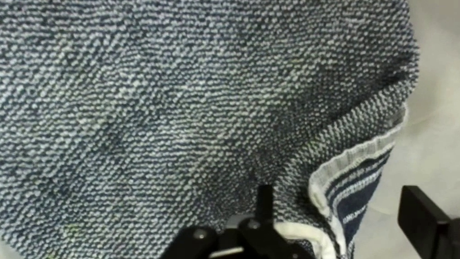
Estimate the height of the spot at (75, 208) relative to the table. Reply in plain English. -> Its height is 22 mm.
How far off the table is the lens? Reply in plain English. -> The camera is at 201 mm.
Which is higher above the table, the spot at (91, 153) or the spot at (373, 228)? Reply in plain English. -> The spot at (91, 153) is higher.
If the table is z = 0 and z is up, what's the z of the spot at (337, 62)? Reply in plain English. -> It's 31 mm up.
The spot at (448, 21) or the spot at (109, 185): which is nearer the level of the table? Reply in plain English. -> The spot at (448, 21) is lower.
